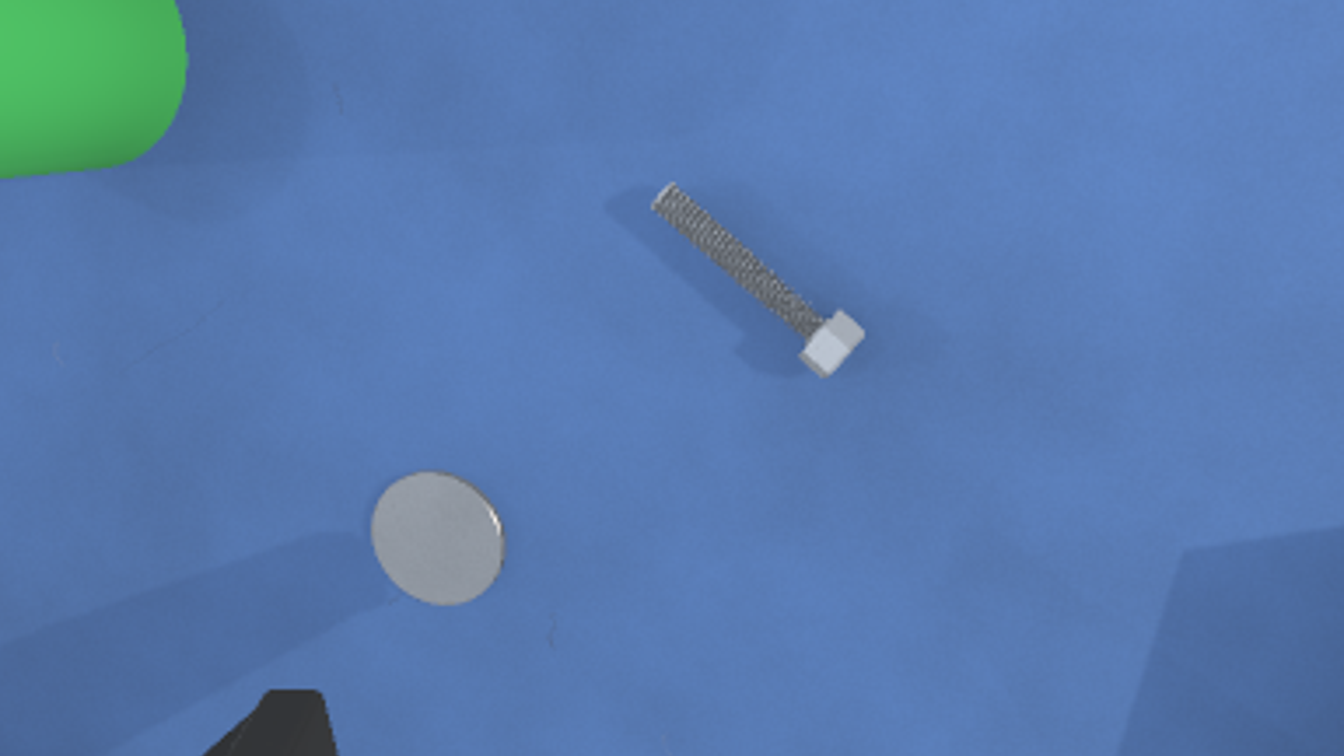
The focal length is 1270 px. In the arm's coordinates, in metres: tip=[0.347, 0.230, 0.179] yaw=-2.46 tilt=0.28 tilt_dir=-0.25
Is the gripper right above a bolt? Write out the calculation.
Bolt: at (761, 285)
Where the gripper would land: (947, 427)
Error right in the image ~ -0.029 m
Error up in the image ~ 0.025 m
Image right, in the arm's axes = (cos(yaw), sin(yaw)) = (cos(-2.46), sin(-2.46)) = (-0.777, -0.630)
Image up, in the arm's axes = (-sin(yaw), cos(yaw)) = (0.630, -0.777)
Move = error right * image right + error up * image up = -0.029 * (-0.777, -0.630) + 0.025 * (0.630, -0.777) = (0.038, -0.001) m
Target = tip + move = (0.347, 0.230) + (0.038, -0.001) = (0.385, 0.229) m
Distance to move = sqrt(0.038**2 + (-0.001)**2) = 0.038 m
Lined up (within 0.02 m)? 0.038 >= 0.02, so no
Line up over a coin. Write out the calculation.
Coin: at (439, 537)
Where the gripper would land: (947, 427)
Error right in the image ~ -0.092 m
Error up in the image ~ -0.023 m
Image right, in the arm's axes = (cos(yaw), sin(yaw)) = (cos(-2.46), sin(-2.46)) = (-0.777, -0.630)
Image up, in the arm's axes = (-sin(yaw), cos(yaw)) = (0.630, -0.777)
Move = error right * image right + error up * image up = -0.092 * (-0.777, -0.630) + (-0.023) * (0.630, -0.777) = (0.057, 0.076) m
Target = tip + move = (0.347, 0.230) + (0.057, 0.076) = (0.404, 0.306) m
Distance to move = sqrt(0.057**2 + 0.076**2) = 0.095 m
Lined up already (within 0.02 m)? 0.095 >= 0.02, so no
